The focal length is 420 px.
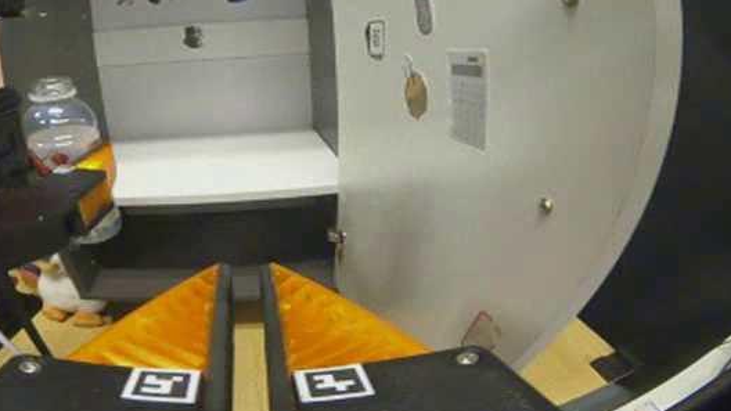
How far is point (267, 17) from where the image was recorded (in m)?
0.72

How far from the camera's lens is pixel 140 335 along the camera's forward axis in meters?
0.09

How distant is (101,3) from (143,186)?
1.403 feet

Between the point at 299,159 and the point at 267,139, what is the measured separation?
0.16m

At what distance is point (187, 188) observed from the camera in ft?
1.76

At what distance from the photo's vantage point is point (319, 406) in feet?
0.23

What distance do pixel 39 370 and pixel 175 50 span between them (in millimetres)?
790

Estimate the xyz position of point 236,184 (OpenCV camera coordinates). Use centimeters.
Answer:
(-17.7, -3.1, 56.0)

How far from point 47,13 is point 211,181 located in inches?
14.43

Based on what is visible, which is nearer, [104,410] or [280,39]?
[104,410]

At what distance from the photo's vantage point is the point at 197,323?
106mm

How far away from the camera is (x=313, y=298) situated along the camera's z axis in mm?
131

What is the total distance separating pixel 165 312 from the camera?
10.9cm

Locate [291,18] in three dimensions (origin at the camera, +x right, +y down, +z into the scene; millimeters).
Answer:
(-132, -415, 745)

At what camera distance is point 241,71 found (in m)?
0.76

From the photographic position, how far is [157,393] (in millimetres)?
67

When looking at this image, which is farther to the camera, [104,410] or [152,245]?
[152,245]

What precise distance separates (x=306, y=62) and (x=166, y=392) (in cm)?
83.1

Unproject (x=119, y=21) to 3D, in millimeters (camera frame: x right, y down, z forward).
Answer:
(-446, -384, 611)

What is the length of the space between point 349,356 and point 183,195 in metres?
0.48

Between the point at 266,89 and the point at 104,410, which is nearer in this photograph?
the point at 104,410
